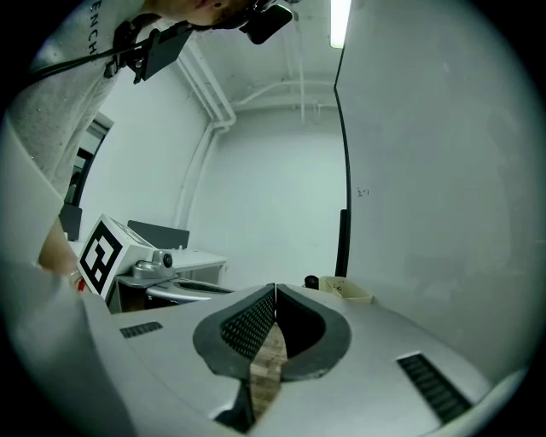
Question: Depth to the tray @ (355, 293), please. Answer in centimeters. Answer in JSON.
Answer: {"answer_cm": 20.1}

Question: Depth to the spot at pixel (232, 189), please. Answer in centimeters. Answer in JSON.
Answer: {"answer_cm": 178.1}

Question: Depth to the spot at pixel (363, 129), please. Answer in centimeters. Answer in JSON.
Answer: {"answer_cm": 23.9}

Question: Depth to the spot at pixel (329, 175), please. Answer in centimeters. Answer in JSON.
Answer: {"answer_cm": 151.9}

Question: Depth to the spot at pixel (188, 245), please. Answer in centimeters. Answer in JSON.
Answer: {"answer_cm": 170.7}

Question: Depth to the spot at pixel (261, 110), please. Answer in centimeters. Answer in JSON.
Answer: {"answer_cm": 187.3}

